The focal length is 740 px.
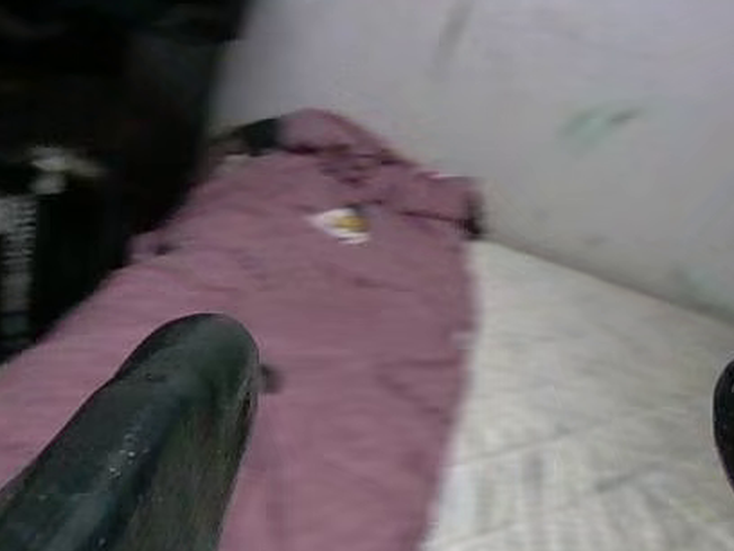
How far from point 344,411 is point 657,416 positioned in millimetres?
478

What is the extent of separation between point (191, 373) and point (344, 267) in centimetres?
96.2

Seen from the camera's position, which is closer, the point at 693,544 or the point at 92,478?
the point at 92,478

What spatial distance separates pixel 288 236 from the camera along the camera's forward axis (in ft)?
3.507

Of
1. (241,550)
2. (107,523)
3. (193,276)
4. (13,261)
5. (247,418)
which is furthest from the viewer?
(13,261)

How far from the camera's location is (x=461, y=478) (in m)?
0.737

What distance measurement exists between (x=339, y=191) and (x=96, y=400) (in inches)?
46.88

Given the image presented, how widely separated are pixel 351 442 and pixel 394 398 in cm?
10.8

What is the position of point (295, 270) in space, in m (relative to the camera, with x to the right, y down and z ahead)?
(-0.093, -0.005, 0.997)

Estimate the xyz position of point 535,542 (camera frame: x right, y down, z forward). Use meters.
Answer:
(0.161, 0.256, 0.677)

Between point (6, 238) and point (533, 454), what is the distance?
2.847 ft

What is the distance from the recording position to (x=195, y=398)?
7.9 cm

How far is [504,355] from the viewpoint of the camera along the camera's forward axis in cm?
101.2

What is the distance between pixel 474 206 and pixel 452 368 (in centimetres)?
51.5

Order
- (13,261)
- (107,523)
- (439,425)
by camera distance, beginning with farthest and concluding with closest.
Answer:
(13,261) > (439,425) > (107,523)

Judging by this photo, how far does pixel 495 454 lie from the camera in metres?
0.790

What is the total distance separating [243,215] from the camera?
109.8 centimetres

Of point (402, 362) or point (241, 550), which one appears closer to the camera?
point (241, 550)

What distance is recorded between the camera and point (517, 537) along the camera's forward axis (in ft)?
2.216

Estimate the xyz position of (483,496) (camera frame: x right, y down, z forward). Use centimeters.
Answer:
(11.7, 22.2, 71.9)

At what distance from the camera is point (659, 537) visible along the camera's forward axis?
2.395 feet

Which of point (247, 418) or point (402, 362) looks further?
point (402, 362)

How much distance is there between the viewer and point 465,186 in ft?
4.369
